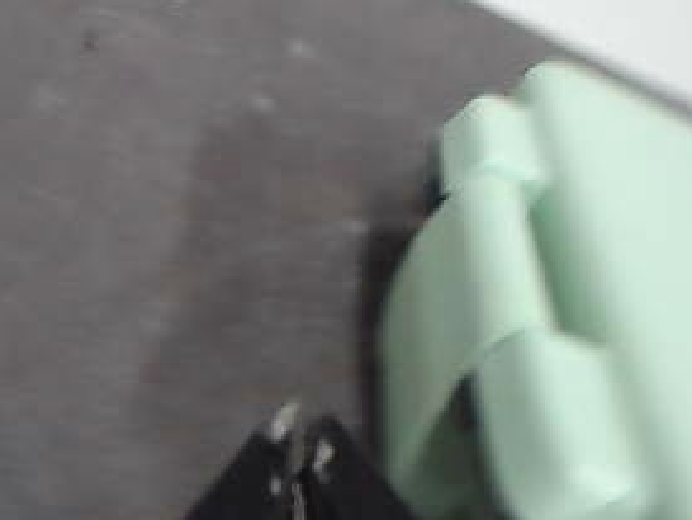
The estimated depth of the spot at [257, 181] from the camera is 42.4 centimeters.
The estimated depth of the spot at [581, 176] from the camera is 34.0 centimeters.
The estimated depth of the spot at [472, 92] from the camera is 59.7 centimeters.
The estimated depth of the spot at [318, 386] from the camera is 35.0 centimeters.
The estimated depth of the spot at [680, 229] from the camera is 33.5 centimeters.
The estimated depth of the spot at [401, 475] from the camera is 32.0 centimeters.
